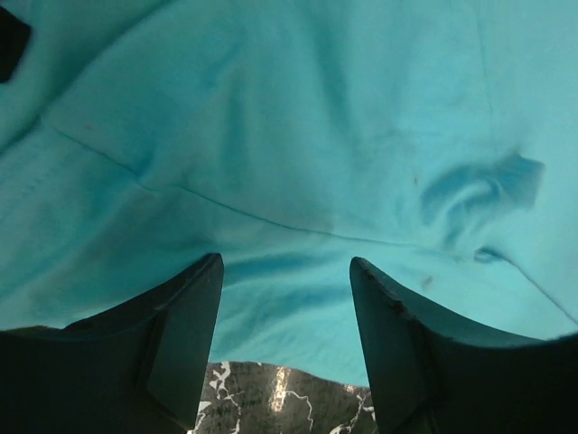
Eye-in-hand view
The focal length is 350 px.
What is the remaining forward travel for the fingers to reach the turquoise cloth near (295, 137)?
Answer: about 0.032 m
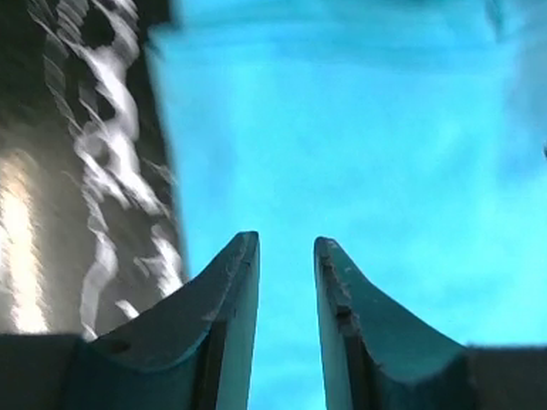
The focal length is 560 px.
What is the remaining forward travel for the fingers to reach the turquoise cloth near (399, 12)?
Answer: about 0.119 m
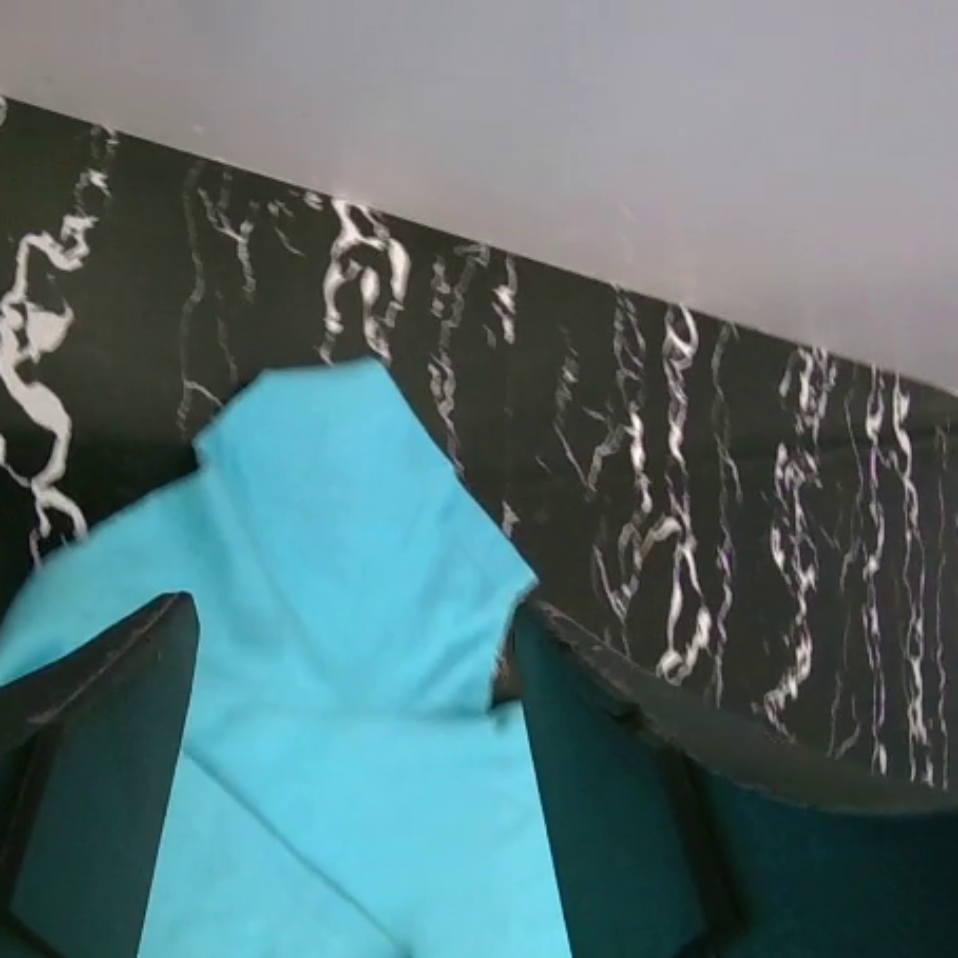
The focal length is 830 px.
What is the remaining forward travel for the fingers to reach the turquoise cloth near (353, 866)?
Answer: about 0.027 m
